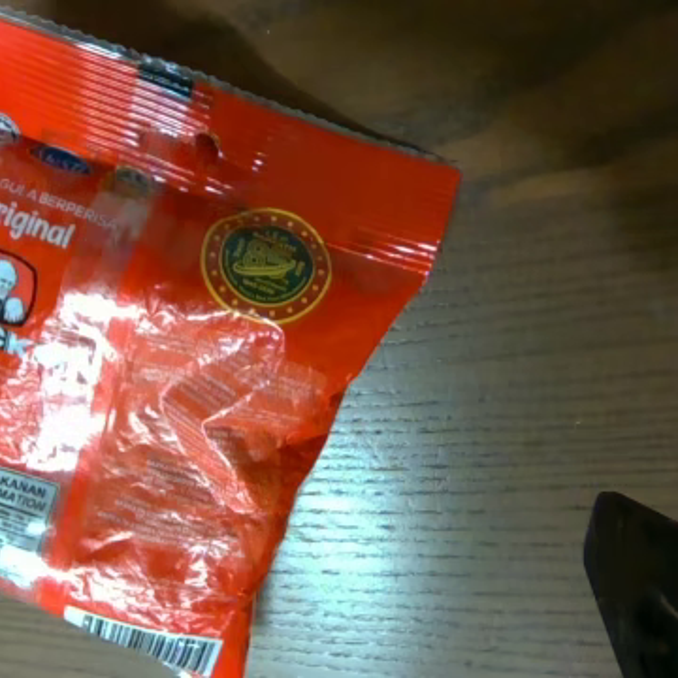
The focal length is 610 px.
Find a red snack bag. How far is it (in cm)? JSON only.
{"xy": [215, 232], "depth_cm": 13.6}
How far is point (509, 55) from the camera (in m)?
0.132
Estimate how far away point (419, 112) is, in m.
0.140
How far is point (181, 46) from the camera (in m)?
0.149
